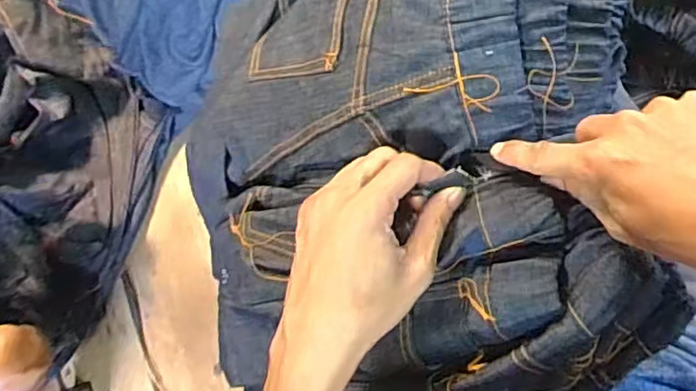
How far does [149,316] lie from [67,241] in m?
0.203

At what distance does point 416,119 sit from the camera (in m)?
0.409

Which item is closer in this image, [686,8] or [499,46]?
[499,46]

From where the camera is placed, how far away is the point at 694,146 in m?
0.290

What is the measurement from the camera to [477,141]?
39.9cm

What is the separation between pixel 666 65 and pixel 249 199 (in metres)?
0.658

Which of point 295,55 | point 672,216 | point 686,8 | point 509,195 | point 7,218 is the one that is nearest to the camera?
point 672,216

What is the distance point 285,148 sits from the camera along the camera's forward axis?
19.58 inches

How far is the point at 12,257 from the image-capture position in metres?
1.203

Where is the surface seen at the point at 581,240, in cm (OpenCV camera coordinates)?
(15.2, 2.9, 37.9)

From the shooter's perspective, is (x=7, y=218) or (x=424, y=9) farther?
(x=7, y=218)

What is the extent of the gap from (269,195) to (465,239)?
17.5 cm

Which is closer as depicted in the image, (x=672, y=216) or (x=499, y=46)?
(x=672, y=216)

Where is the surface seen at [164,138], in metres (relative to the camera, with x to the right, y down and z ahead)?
(-0.337, -0.113, 1.251)

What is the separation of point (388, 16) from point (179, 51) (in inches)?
28.90

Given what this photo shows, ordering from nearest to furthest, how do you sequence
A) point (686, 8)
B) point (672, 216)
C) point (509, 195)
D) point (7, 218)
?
point (672, 216)
point (509, 195)
point (686, 8)
point (7, 218)

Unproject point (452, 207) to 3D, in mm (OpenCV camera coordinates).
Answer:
(70, 8, 395)

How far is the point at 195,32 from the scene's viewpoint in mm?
1056

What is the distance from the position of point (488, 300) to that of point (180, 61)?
2.833 ft

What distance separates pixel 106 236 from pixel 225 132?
0.800 metres

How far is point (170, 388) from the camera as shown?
4.253 feet

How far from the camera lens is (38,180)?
1.236 meters

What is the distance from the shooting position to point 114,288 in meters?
1.281
